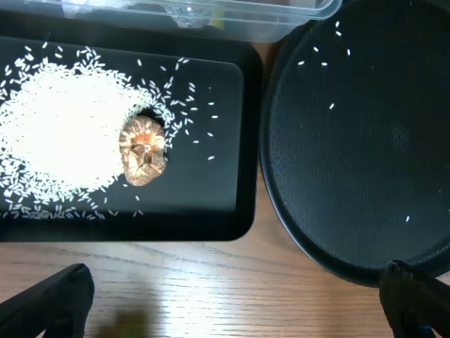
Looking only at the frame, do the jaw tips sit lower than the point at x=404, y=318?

No.

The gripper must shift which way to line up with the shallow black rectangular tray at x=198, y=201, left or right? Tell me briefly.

Easy: left.

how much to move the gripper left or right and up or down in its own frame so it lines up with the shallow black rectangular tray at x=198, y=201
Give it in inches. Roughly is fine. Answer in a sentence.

Move the gripper 2 inches to the left and 4 inches down.

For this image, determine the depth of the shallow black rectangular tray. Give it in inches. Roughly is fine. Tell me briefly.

Estimated at 13 inches.

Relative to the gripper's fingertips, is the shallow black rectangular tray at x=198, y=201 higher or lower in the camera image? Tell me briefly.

The shallow black rectangular tray at x=198, y=201 is higher in the camera image.

